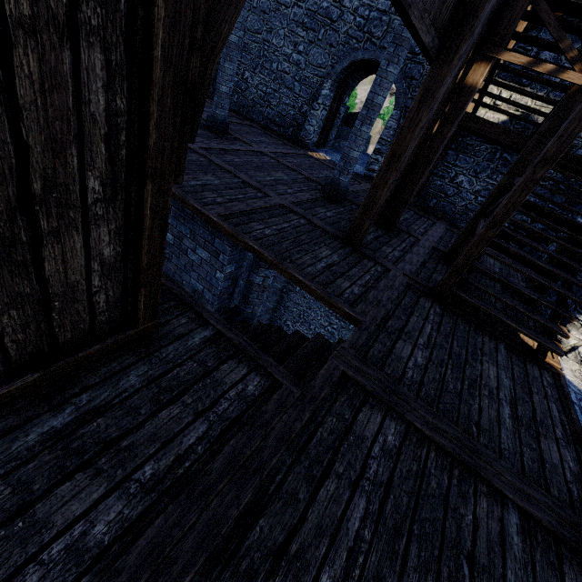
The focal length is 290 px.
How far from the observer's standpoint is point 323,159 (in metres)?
12.2

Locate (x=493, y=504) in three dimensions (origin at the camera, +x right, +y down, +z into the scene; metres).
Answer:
(1.71, 1.80, 2.46)

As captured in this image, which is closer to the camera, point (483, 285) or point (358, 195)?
point (483, 285)

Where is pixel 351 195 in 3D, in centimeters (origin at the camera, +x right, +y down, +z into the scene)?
(190, -301, 912)

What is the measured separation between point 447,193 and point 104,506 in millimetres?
12470

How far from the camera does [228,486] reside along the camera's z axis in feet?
6.15

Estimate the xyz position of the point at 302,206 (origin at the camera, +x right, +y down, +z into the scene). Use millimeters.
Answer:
(261, -1930, 6676)

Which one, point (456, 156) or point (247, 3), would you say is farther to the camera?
point (456, 156)

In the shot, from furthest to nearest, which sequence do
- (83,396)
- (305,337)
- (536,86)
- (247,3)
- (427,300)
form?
(536,86)
(247,3)
(427,300)
(305,337)
(83,396)

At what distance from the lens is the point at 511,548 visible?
222 centimetres

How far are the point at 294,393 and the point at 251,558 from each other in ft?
3.77

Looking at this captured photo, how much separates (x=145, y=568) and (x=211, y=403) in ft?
3.24

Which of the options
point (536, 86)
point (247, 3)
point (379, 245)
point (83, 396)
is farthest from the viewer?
point (536, 86)

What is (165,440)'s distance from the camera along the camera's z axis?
6.51ft

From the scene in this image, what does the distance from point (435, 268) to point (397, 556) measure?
572cm

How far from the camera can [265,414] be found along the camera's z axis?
2348 millimetres

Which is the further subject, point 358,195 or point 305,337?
point 358,195

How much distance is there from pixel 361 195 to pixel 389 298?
6.03 m

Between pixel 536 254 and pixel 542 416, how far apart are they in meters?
8.25

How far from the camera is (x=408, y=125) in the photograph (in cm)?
453

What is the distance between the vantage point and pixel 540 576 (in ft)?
7.01

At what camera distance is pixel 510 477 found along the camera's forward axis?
269cm

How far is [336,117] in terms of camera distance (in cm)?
1302
